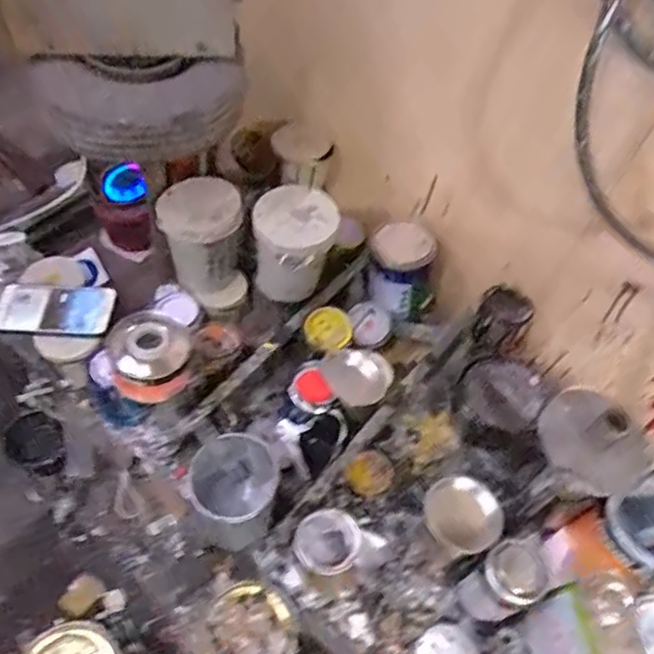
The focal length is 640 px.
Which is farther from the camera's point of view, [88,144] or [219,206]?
[219,206]

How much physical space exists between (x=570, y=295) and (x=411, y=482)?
0.353 m

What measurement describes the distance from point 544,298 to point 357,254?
0.308m

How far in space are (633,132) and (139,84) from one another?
21.98 inches

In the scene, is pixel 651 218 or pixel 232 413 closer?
pixel 651 218

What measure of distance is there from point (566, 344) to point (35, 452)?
3.650 ft

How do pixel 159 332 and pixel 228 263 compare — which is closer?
pixel 159 332

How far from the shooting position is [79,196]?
1057 millimetres

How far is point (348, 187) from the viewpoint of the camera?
3.538ft

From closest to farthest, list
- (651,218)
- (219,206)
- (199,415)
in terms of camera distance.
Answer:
1. (651,218)
2. (199,415)
3. (219,206)

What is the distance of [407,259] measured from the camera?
37.61 inches

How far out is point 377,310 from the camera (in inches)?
38.39

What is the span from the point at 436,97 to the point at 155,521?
1.014 meters

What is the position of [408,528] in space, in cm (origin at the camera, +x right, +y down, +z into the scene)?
(11.0, 27.3, 85.9)

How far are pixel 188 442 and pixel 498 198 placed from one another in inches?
22.09

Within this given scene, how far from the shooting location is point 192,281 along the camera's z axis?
929 mm

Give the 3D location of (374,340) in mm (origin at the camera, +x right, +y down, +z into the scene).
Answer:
(73, 21, 988)

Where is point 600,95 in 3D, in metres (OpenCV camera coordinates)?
(0.296, -0.250, 0.687)

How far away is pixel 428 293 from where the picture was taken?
994 mm

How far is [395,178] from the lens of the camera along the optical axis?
3.431 feet

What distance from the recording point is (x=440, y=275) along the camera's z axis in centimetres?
100.4

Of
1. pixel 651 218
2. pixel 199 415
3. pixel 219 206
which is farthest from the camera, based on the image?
pixel 219 206

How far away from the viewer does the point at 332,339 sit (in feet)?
2.959
